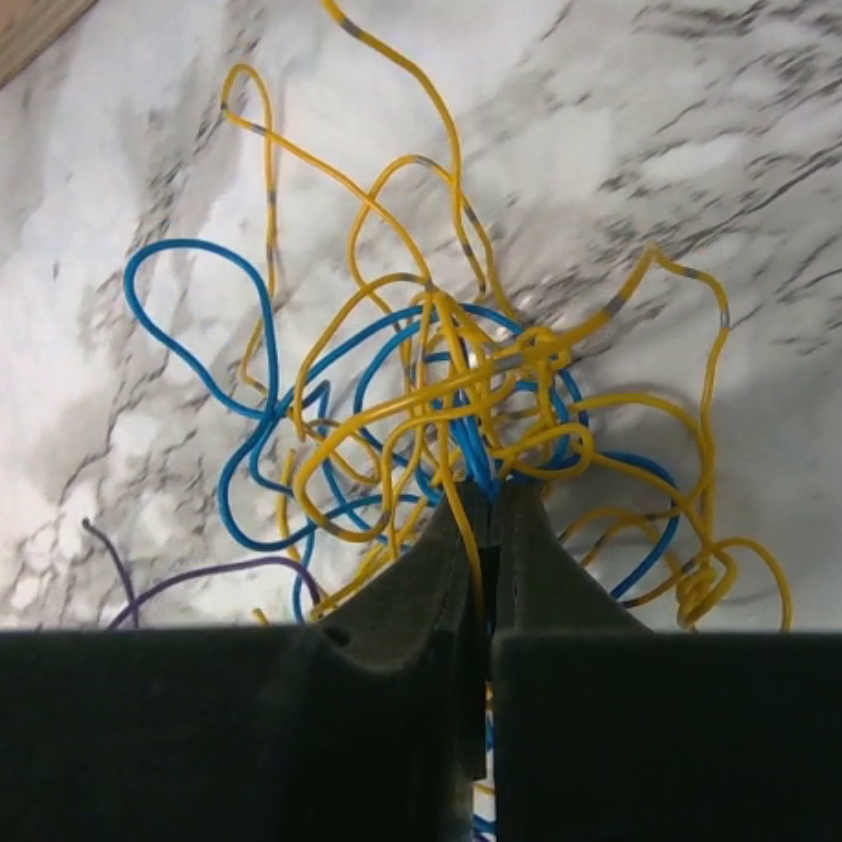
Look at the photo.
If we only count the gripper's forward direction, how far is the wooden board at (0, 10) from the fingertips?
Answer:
11.3 centimetres.
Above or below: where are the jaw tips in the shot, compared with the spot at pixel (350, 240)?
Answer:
Below.
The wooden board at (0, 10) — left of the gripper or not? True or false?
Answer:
True.
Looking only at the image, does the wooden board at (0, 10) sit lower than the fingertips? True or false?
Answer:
False.
